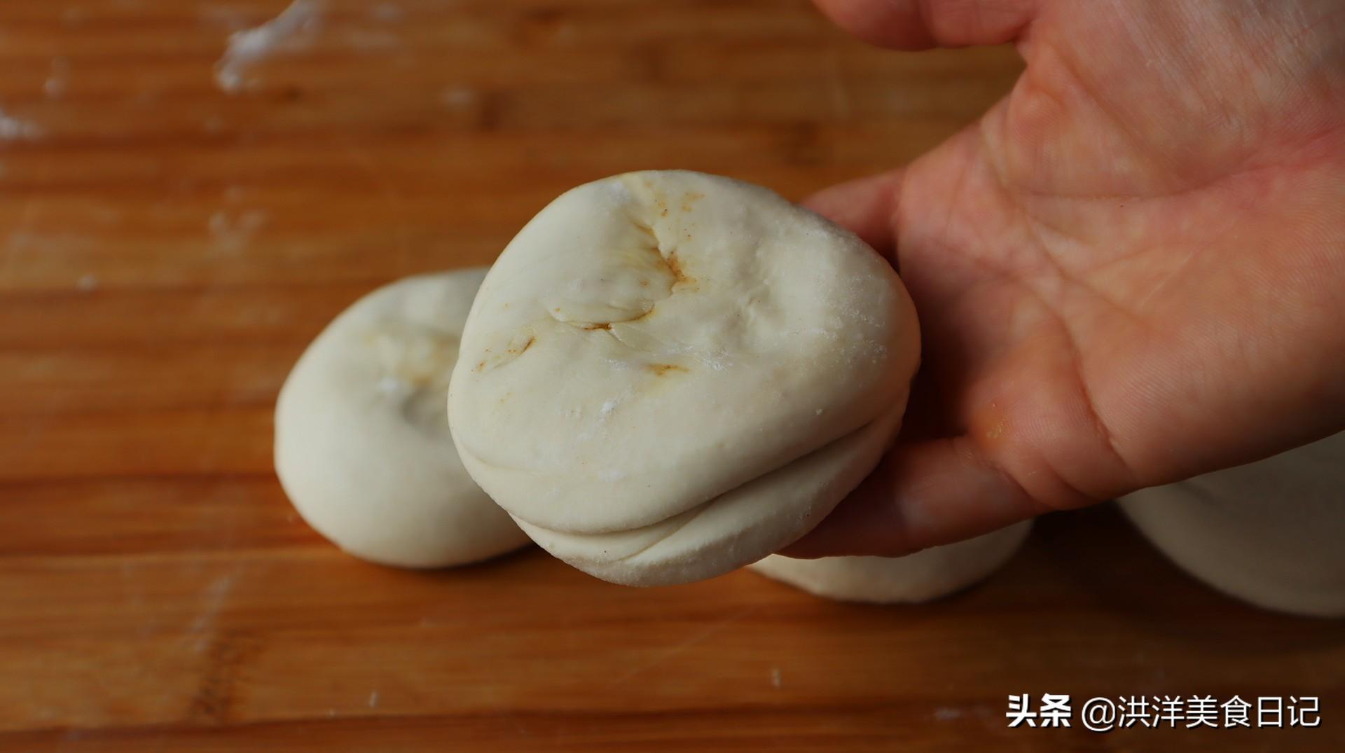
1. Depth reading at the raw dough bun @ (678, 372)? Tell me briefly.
About 262 mm from the camera.
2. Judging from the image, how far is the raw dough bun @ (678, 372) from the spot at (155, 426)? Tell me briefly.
Somewhere around 167 mm.
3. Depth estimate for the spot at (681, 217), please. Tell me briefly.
Looks like 287 mm.
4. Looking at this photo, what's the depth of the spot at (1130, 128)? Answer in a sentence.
It's 293 mm away.
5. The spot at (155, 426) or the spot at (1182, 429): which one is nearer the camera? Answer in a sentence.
The closer one is the spot at (1182, 429).
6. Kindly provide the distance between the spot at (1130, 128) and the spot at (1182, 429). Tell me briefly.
63 mm
